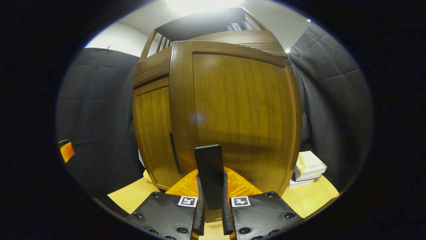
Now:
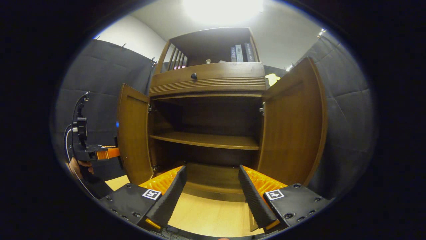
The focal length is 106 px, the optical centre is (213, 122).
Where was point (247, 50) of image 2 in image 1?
[246, 26]
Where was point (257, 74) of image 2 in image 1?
[269, 40]
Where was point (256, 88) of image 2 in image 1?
[274, 54]
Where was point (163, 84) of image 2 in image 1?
[148, 69]
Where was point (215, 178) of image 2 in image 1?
hidden
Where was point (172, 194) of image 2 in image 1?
on the gripper
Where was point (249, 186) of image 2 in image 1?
on the gripper
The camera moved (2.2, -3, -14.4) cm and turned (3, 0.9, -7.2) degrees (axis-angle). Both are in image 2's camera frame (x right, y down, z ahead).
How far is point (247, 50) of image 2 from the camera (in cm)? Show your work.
Same point in image 1: (246, 26)
Lens distortion: too large to triangulate
Estimated depth ~ 48.5 cm
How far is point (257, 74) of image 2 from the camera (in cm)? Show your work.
Same point in image 1: (269, 40)
Lens distortion: too large to triangulate
Estimated depth ~ 34.9 cm
